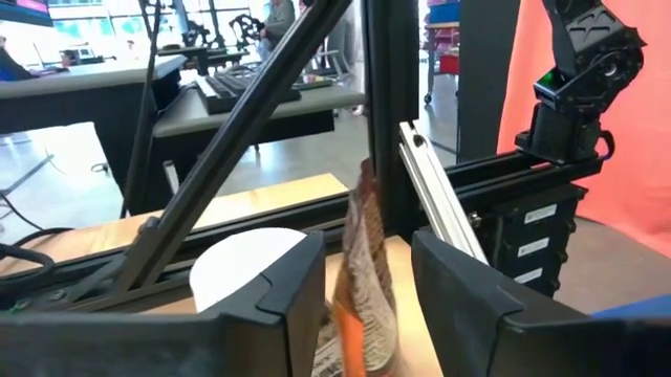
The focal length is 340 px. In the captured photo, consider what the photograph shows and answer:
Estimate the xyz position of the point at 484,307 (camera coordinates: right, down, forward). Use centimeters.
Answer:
(2.7, 2.2, 6.3)

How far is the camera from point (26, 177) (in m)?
2.837

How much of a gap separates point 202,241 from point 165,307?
0.230ft

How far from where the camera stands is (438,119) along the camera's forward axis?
323.8cm

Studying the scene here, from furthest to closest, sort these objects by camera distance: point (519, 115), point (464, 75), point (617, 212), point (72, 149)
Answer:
1. point (72, 149)
2. point (464, 75)
3. point (519, 115)
4. point (617, 212)

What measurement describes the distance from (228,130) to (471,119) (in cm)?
227.9

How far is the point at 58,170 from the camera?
9.882ft

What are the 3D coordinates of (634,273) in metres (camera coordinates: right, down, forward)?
(1.089, 0.301, 1.234)

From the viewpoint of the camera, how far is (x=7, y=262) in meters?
0.303

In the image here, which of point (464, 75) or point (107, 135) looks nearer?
point (107, 135)

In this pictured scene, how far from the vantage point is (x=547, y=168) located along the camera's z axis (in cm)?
36.8

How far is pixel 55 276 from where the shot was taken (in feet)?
0.861

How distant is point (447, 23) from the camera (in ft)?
10.656

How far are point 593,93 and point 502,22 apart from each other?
1.885 meters

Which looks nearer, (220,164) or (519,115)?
(220,164)

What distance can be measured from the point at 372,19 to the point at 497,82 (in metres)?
2.066

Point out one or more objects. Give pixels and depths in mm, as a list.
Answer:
- white-lidded jar (249, 268): 117 mm
- brown crinkled packet (363, 274): 126 mm

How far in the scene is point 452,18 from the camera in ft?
10.548
